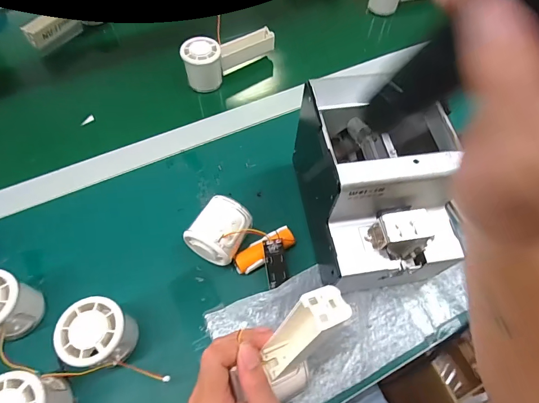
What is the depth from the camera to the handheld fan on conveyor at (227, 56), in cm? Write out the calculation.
Edge pixels: (180, 57), (274, 43)
Physical size across the line of sight ≈ 14.9 cm
Size in the image = √((274 − 180)² + (57 − 43)²) = 95 px
Focal length ≈ 350 px
Distance = focal length × physical size ÷ size in the image = 350 × 14.9 ÷ 95 = 54.9 cm
